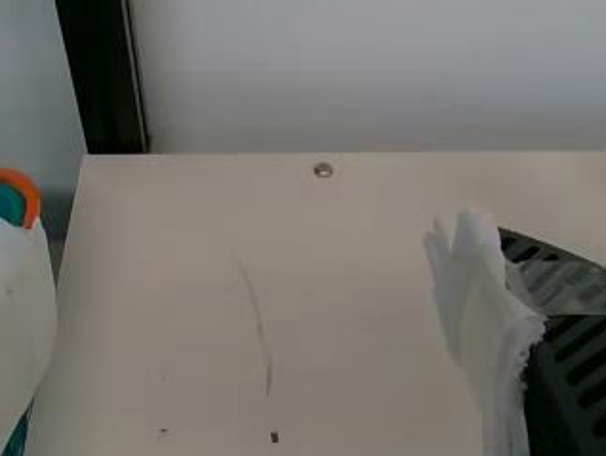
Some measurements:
Out of the surface at (94, 409) and the surface at (157, 54), the one further from the camera is the surface at (157, 54).
The depth offset of the surface at (21, 124) relative to the surface at (425, 365) is 15.2 cm.
As the crow flies, the surface at (162, 289) to the surface at (21, 124) is 21.7 cm.
The estimated depth of the surface at (191, 277) from the camera is 46.3 cm.
The real-world distance between the surface at (157, 54) and the surface at (389, 411) is approximately 30.4 cm.
